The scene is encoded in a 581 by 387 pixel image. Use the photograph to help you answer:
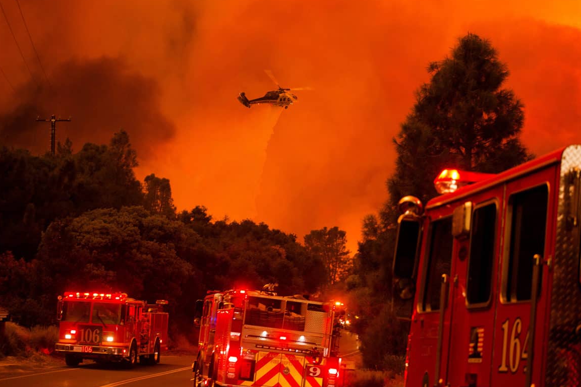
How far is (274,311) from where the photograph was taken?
17.3 m

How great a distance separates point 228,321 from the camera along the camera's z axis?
56.7ft

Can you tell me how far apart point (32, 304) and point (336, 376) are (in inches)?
881

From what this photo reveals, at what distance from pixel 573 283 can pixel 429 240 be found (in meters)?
2.29

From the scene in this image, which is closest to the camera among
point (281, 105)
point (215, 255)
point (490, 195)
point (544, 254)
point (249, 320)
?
point (544, 254)

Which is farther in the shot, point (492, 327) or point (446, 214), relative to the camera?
point (446, 214)

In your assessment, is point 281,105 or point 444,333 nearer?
point 444,333

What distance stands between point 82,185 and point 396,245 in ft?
145

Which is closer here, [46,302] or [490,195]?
[490,195]

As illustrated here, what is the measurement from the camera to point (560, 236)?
4.66 meters

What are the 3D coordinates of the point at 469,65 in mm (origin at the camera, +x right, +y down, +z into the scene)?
(4245, -3036, 19689)

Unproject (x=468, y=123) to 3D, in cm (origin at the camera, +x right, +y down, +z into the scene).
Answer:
(410, -161, 1914)

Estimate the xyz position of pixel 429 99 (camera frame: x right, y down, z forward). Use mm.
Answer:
(3377, -2278, 20079)

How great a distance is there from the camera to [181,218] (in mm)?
74753

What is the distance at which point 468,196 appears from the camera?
6112 mm

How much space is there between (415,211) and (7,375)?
19.1 m

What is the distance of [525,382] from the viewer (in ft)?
15.4

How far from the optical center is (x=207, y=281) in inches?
2240

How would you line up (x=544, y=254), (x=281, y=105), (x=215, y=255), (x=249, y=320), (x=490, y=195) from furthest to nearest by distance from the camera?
(x=215, y=255), (x=281, y=105), (x=249, y=320), (x=490, y=195), (x=544, y=254)

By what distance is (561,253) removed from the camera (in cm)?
465

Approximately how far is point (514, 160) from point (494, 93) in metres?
1.73

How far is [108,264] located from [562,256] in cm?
3969

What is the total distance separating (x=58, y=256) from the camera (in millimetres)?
38409
